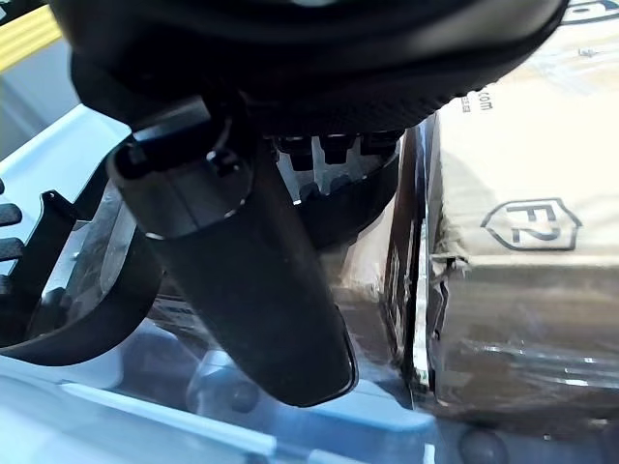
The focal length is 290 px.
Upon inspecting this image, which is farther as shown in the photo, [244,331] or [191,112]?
[244,331]

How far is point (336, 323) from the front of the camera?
3.48 inches

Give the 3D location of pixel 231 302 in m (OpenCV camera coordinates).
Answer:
(-0.018, 0.014, 0.067)

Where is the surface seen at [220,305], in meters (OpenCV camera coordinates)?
(-0.020, 0.015, 0.067)

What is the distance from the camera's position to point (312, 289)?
0.077m

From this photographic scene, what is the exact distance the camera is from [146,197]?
5.5cm

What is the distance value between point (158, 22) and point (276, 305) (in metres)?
0.058

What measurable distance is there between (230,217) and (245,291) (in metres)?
0.019

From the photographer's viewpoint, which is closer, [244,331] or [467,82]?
[467,82]

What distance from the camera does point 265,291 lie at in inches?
2.68

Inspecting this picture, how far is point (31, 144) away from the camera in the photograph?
0.297 m

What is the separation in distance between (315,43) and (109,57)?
35 millimetres

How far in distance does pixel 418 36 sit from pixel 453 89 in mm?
15

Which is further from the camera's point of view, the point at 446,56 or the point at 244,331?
the point at 244,331

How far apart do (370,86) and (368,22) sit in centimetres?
1.1

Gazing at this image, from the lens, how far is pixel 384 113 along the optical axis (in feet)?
0.199

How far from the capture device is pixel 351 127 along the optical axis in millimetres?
66

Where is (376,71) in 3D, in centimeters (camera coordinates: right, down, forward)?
(1.2, -2.9, 4.9)

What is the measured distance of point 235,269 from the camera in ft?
0.204

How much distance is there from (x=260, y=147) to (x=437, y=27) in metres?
0.036

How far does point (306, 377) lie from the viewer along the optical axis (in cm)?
9.0
